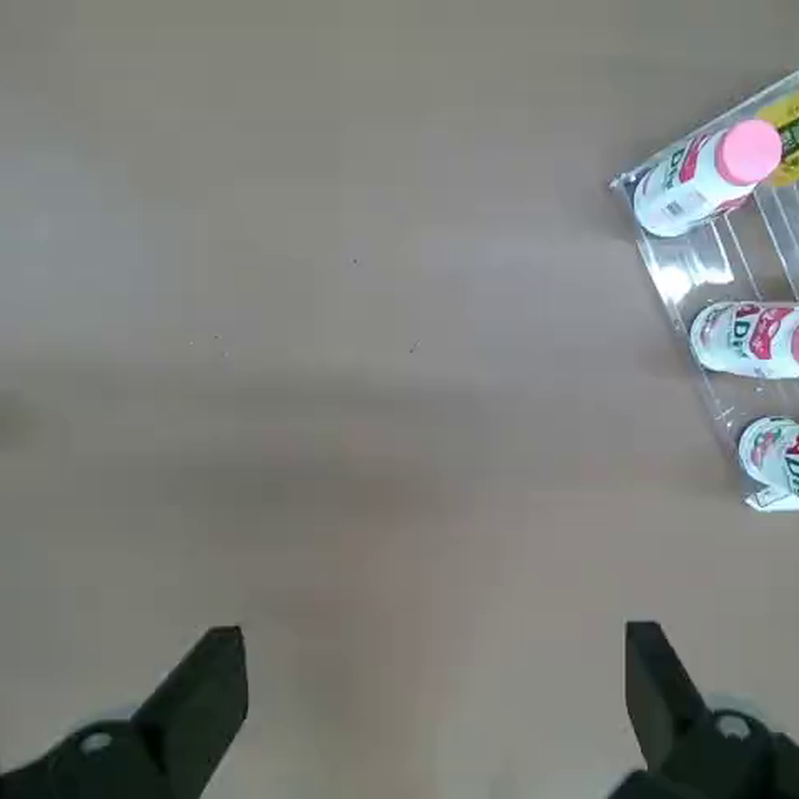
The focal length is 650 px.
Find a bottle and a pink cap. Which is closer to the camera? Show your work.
Bottle: at (783, 453), depth ≈ 55.7 cm
Pink cap: at (749, 148), depth ≈ 41.8 cm
Compare the depths: 41.8 < 55.7
Closer: pink cap
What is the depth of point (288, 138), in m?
0.604
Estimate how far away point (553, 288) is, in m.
0.623
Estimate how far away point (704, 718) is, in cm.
10.0
